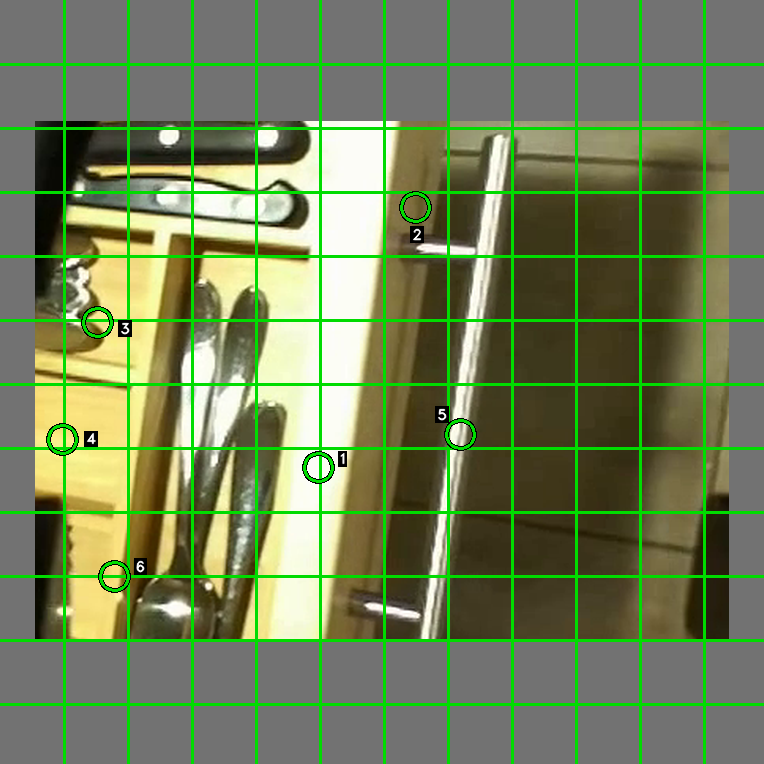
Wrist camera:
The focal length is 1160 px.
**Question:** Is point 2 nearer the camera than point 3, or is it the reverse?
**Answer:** point 2

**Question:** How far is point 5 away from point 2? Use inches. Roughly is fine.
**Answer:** 3

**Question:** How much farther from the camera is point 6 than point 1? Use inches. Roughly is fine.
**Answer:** 3

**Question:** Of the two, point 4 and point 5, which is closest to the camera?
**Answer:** point 5

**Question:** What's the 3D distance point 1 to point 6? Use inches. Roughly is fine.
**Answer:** 5

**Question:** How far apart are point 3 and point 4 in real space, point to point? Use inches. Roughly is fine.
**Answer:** 2

